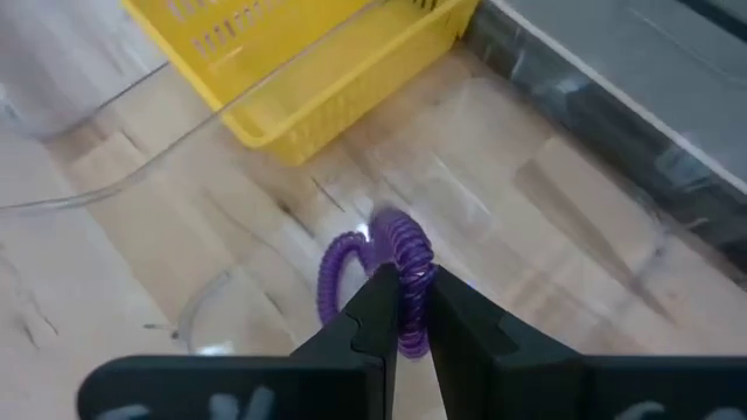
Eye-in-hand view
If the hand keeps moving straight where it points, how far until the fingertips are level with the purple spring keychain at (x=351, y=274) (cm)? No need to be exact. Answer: Approximately 7 centimeters.
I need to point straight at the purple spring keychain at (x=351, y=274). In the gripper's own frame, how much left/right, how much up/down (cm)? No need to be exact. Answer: Left by 2 centimeters / down by 4 centimeters.
